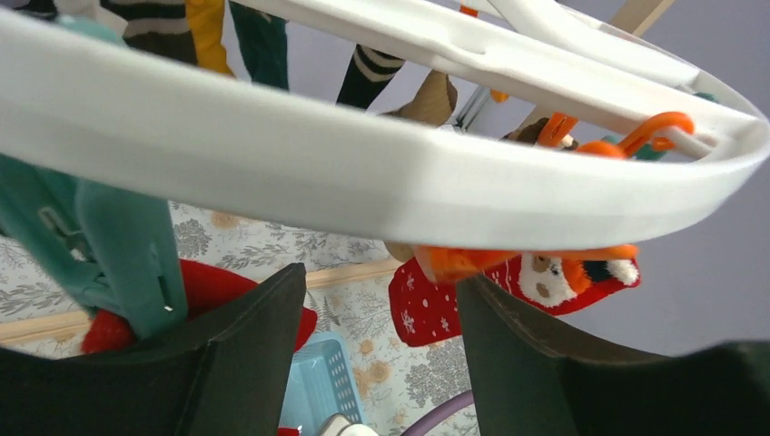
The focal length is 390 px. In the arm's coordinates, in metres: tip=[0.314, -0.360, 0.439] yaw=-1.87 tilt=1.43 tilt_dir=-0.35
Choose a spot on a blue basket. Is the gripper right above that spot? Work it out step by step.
Blue basket: at (321, 392)
Where the gripper would land: (274, 402)
Error right in the picture ≈ 0.059 m
Error up in the picture ≈ 0.015 m
Picture right, in the arm's axes = (cos(yaw), sin(yaw)) = (cos(-1.87), sin(-1.87)) = (-0.295, -0.956)
Picture up, in the arm's axes = (-sin(yaw), cos(yaw)) = (0.956, -0.295)
Move = error right * picture right + error up * picture up = 0.059 * (-0.295, -0.956) + 0.015 * (0.956, -0.295) = (-0.003, -0.061) m
Goal = tip + move = (0.314, -0.360) + (-0.003, -0.061) = (0.311, -0.421) m
Length of the move = sqrt((-0.003)^2 + (-0.061)^2) = 0.061 m
Lined up (within 0.02 m)? 0.061 >= 0.02, so no
